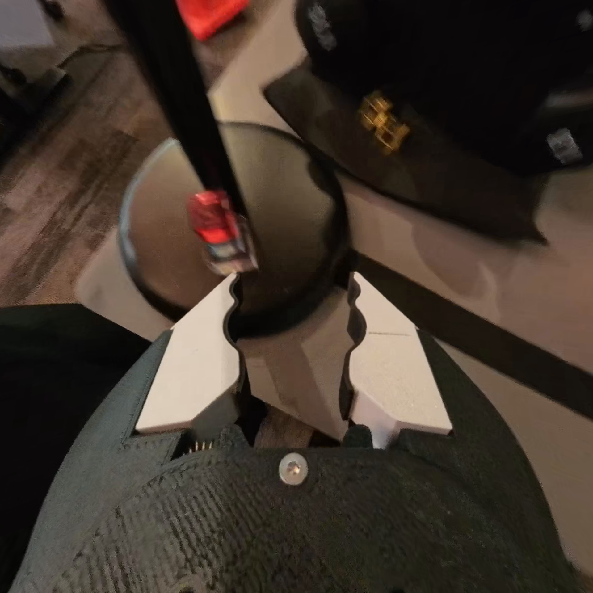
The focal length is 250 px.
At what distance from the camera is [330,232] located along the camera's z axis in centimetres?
25.7

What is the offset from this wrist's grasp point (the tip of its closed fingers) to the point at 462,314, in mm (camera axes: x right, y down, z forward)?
(187, 34, 127)

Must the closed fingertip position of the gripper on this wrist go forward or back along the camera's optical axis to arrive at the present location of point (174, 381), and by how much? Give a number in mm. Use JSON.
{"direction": "back", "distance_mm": 80}

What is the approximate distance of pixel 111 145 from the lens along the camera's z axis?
1.05m

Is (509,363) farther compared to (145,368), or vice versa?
(509,363)

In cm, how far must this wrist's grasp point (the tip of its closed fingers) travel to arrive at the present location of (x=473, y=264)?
25.0

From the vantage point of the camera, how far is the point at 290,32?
1.104ft

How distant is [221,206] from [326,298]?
0.15m

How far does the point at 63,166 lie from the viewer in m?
1.02

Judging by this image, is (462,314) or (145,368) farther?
(462,314)

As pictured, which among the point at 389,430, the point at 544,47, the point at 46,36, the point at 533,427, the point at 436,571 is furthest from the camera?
the point at 46,36

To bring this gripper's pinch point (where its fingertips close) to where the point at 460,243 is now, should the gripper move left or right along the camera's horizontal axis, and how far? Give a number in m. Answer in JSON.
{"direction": "right", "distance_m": 0.195}

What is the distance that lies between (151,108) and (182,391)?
1.46 metres

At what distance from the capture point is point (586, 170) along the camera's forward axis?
32.1 cm

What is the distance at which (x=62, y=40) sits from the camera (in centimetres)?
113.1

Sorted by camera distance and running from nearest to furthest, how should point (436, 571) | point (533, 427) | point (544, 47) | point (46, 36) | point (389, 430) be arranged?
point (436, 571) → point (389, 430) → point (544, 47) → point (533, 427) → point (46, 36)

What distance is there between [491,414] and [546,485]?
32.3 centimetres

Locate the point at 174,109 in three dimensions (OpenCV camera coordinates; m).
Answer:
(-0.061, -0.093, 0.124)

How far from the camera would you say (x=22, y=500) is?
0.489 feet

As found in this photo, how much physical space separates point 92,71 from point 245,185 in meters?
1.50

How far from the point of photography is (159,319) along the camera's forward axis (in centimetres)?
26.2

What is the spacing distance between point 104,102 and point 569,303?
1643 millimetres

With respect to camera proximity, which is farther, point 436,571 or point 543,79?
point 543,79

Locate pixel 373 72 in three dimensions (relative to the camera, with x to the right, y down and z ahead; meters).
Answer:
(0.088, -0.255, 0.284)

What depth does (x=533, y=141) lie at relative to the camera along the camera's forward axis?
230mm

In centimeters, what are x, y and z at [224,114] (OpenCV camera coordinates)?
(-8.9, -22.7, 31.0)

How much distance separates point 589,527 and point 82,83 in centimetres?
190.2
